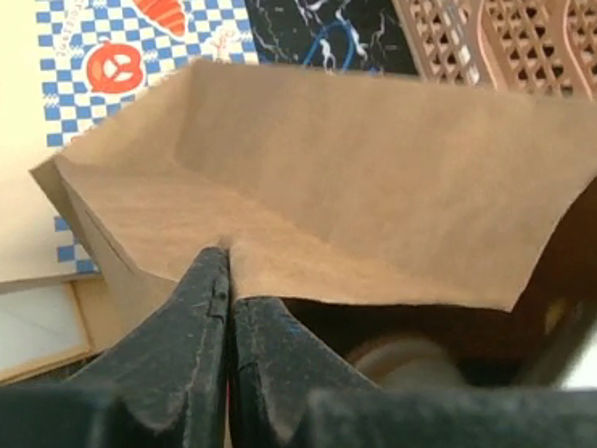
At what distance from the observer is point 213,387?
0.087 m

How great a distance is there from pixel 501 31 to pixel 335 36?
162 millimetres

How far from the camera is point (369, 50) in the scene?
2.118 ft

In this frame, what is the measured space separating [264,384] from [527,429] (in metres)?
0.049

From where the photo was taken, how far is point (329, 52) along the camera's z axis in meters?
0.633

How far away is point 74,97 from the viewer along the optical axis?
0.525m

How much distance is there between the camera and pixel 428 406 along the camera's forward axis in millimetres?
34

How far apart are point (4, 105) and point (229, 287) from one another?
44.9 cm

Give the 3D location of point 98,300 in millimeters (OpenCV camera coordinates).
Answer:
(-140, 53, 482)

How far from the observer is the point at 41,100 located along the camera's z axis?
517mm

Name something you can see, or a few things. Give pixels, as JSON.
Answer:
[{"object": "open brown paper bag", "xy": [375, 181]}]

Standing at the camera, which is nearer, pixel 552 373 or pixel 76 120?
pixel 552 373

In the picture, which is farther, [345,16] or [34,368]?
[345,16]

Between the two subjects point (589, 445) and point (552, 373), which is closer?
point (589, 445)

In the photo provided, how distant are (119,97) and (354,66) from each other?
0.723 ft

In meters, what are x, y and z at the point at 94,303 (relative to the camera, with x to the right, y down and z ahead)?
(-0.143, 0.055, 0.480)

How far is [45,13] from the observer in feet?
1.803

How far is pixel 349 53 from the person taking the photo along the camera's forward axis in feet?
2.090
